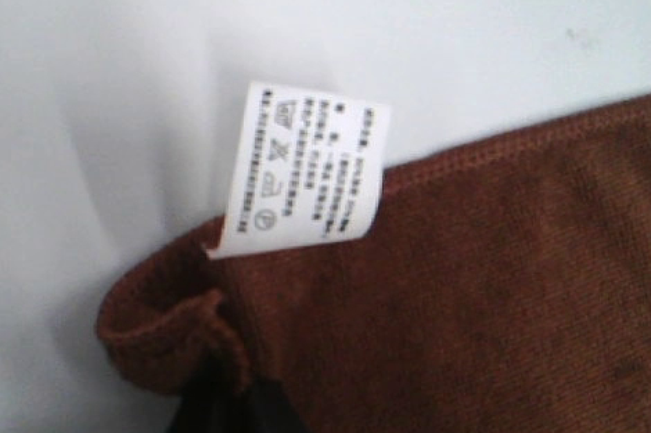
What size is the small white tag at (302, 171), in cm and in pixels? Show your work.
True size ~ 2.8 cm
Edges: (289, 248), (316, 93)
Size in pixels = sqrt((316 - 289)**2 + (248 - 93)**2) = 157 px
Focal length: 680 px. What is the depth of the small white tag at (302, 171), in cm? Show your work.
Distance = focal length * true size / size in pixels = 680 * 2.8 / 157 = 12.1 cm
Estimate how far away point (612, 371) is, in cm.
14.0
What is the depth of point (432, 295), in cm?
13.3
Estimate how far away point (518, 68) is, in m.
0.143
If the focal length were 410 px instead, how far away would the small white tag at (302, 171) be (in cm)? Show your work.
Distance = focal length * true size / size in pixels = 410 * 2.8 / 157 = 7.3 cm
